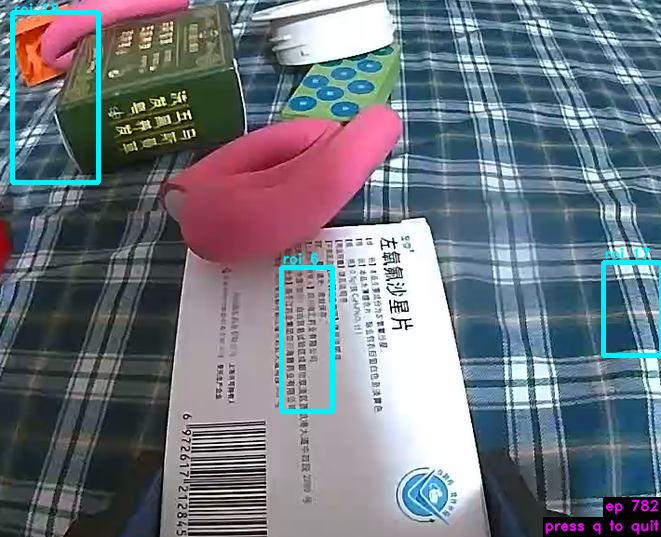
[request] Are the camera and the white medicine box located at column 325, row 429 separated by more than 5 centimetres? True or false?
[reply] True.
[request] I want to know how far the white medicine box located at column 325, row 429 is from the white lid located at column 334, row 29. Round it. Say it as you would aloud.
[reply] Fifteen centimetres.
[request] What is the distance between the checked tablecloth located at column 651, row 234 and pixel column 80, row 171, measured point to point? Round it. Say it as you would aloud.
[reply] Twenty centimetres.
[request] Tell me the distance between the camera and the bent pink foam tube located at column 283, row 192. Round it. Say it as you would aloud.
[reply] Thirteen centimetres.
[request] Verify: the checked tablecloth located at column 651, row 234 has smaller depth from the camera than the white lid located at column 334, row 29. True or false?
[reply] True.
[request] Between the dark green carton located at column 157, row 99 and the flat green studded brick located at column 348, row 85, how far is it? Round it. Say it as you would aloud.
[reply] Seven centimetres.
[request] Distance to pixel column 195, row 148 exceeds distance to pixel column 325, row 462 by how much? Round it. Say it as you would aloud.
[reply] Ten centimetres.
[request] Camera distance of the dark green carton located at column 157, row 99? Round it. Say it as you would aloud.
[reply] Eighteen centimetres.
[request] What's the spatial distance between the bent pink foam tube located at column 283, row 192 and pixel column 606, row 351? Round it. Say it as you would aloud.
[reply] Nine centimetres.
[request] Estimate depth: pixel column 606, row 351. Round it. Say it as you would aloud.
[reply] Fourteen centimetres.
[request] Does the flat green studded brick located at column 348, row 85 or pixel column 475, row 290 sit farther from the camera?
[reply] The flat green studded brick located at column 348, row 85.
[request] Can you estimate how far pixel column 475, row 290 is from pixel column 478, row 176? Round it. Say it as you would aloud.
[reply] Five centimetres.
